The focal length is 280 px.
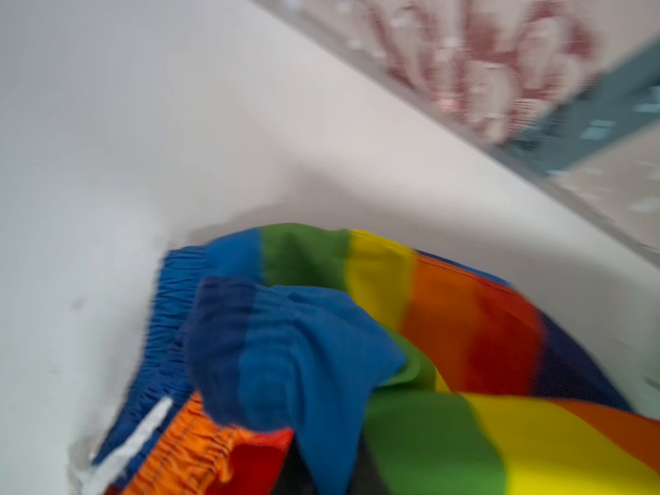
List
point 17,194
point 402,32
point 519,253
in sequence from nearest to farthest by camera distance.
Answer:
point 17,194 → point 402,32 → point 519,253

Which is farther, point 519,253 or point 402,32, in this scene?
point 519,253

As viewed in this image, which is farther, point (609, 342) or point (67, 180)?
point (609, 342)

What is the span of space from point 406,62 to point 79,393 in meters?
0.378

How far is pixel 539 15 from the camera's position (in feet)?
0.752

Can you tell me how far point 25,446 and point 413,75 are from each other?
1.362 ft

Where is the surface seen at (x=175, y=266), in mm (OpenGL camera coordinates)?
(-106, -12, -188)

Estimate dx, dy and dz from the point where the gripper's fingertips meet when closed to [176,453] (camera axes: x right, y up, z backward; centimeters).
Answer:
(-8.3, -5.8, -6.0)

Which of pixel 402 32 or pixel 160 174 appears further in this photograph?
pixel 402 32

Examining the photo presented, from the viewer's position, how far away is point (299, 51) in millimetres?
252

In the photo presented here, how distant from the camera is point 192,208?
8.04 inches

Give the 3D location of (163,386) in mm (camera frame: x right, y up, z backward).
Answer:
(-102, -79, -169)

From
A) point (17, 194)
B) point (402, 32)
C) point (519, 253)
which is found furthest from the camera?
point (519, 253)

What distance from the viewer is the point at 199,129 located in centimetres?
21.4

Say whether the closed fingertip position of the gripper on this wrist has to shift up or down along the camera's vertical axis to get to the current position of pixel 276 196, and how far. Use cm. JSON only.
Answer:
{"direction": "up", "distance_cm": 8.8}

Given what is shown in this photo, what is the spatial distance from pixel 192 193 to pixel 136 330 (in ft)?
0.314

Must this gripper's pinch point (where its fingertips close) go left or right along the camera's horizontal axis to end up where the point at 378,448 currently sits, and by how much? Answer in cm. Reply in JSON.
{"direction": "right", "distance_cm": 2.3}

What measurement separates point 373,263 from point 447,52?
0.706ft

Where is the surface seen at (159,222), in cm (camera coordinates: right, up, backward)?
(-12.2, 1.7, -19.6)

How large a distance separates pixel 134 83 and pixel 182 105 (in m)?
0.036

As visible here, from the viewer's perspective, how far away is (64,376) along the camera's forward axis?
0.549ft

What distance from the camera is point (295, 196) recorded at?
232 mm

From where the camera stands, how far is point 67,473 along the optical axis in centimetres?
16.2

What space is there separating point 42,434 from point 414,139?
0.347 m

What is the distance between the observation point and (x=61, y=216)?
178 millimetres

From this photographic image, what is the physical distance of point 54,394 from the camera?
16.5cm

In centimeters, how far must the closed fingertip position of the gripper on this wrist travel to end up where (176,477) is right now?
12.2
